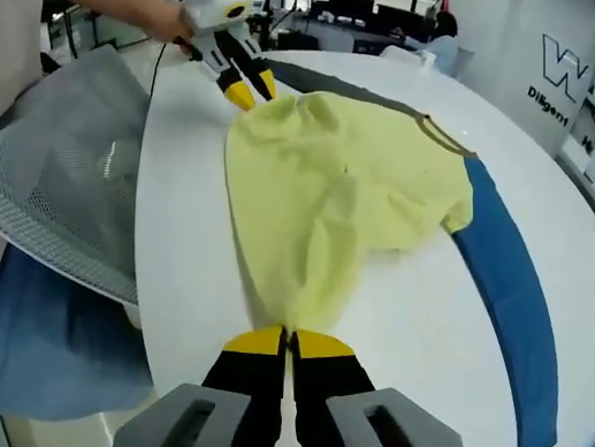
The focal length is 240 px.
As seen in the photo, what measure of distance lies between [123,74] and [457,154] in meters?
0.614

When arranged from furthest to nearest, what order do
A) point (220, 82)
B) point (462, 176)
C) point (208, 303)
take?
point (462, 176) → point (220, 82) → point (208, 303)

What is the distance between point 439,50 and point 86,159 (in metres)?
2.404

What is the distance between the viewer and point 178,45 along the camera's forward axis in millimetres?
250

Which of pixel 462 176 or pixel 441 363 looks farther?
pixel 462 176

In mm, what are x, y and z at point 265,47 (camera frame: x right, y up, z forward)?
(-126, 742, 835)

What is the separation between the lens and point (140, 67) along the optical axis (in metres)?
2.823

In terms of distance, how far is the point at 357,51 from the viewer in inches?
72.25

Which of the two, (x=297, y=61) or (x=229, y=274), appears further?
(x=297, y=61)

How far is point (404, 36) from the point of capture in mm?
1800

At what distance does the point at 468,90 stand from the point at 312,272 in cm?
113.7

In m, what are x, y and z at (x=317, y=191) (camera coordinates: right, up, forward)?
(0.018, 0.029, 0.225)

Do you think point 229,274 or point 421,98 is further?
point 421,98

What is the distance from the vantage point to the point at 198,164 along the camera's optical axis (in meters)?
0.254

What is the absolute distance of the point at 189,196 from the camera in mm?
223

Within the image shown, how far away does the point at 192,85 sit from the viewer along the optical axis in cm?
41.4

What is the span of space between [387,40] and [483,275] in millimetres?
2483

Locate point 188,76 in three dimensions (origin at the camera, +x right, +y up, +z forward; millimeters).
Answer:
(-252, 344, 455)

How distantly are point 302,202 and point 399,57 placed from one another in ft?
6.844

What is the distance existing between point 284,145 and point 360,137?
0.096 meters

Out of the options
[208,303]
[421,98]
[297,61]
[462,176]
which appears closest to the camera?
[208,303]

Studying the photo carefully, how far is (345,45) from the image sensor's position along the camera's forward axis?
1852 millimetres

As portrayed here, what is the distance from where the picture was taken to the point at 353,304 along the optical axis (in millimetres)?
171
